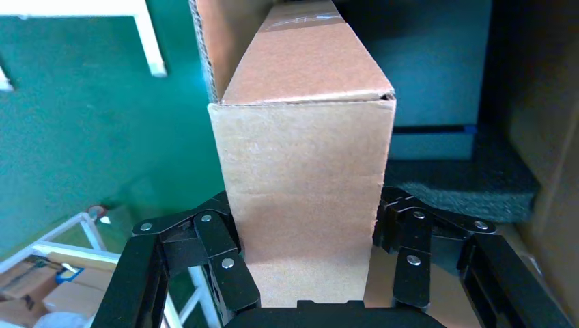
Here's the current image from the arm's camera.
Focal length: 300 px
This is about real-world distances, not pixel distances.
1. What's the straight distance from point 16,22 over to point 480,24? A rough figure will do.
about 143 centimeters
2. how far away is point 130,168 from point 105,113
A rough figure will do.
about 27 centimeters
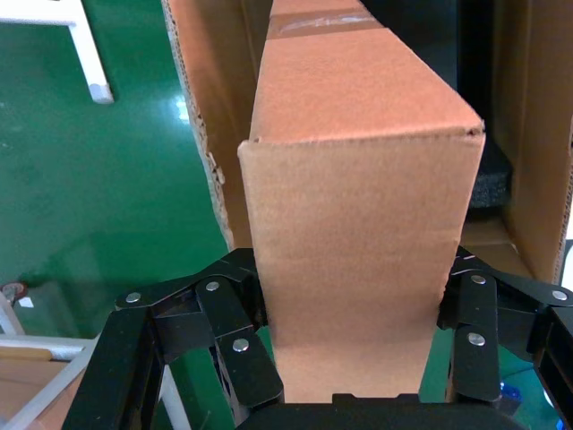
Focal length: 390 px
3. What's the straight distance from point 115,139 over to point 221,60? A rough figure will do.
about 92 centimeters
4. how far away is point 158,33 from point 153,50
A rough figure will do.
about 4 centimeters
